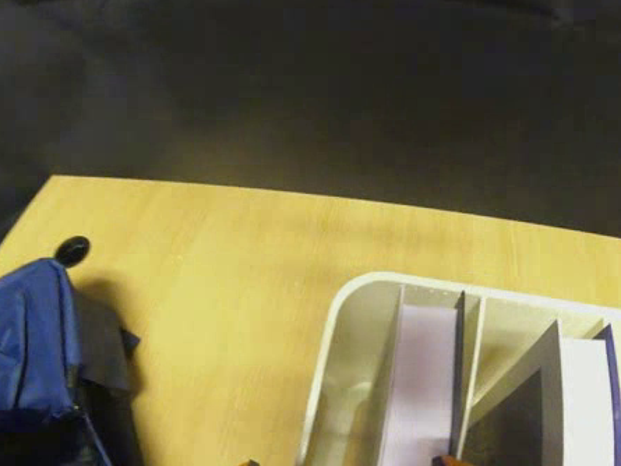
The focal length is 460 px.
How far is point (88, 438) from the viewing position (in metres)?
0.30

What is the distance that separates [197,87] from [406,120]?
0.20 metres

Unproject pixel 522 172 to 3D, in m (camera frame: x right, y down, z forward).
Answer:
(0.209, -0.073, 0.407)

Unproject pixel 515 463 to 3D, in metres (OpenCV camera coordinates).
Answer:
(0.103, 0.129, 0.179)

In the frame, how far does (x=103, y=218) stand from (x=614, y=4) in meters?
0.61

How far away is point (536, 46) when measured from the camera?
266 mm

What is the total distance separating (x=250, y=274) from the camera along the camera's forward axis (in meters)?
0.48

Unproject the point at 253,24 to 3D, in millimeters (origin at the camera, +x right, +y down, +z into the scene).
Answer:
(-46, -188, 316)

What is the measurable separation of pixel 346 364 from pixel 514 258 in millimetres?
258

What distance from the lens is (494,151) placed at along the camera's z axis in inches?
15.38

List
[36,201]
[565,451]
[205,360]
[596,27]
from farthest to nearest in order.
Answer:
1. [36,201]
2. [205,360]
3. [596,27]
4. [565,451]

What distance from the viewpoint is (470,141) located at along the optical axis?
0.39 metres

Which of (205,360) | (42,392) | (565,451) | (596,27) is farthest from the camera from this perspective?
(205,360)

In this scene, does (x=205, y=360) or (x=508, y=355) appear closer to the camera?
(x=508, y=355)

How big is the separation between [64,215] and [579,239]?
686 millimetres

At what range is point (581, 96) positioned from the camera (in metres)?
0.29

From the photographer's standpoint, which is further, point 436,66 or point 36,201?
point 36,201

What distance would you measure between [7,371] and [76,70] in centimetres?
34.2

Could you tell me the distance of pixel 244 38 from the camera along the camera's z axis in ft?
1.09

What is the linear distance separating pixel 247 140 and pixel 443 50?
0.24 metres

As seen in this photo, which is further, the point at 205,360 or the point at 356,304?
the point at 205,360

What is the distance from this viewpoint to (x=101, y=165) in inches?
22.59

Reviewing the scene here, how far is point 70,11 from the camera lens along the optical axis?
1.047 feet
